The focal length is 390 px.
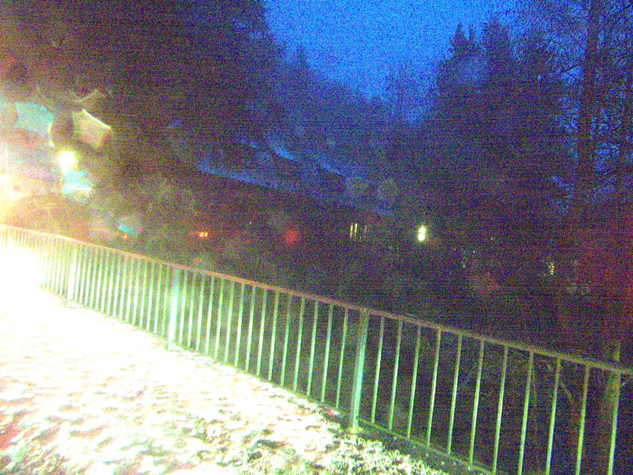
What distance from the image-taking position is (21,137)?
14241mm

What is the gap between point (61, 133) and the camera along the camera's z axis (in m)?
15.5

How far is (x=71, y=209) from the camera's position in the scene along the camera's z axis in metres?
12.5

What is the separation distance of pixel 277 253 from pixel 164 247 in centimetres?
367

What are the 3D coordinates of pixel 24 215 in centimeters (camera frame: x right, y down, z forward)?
(-1024, -75, 1450)

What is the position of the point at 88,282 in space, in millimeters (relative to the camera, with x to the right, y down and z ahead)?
(-3102, 598, 5553)

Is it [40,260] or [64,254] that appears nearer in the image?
[64,254]

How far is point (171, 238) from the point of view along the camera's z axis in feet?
41.6

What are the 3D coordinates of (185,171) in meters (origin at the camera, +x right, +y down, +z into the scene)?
(-3.47, -1.70, 10.75)

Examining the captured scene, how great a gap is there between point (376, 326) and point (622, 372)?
15.4m

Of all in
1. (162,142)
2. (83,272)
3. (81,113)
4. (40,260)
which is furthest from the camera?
(81,113)

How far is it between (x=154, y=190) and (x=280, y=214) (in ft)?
11.7

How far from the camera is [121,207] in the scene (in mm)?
12252

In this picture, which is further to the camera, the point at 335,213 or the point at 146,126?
the point at 335,213

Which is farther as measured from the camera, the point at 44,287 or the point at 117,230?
the point at 117,230

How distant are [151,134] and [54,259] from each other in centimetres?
713

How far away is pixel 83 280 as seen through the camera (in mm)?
5620

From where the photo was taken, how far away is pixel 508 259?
322 inches

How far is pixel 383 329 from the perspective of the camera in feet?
75.5

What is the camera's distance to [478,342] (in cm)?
991

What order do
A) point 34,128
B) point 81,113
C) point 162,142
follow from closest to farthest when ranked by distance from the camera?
point 162,142
point 34,128
point 81,113

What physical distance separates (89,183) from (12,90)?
3363 mm

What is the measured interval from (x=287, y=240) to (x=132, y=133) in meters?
5.28
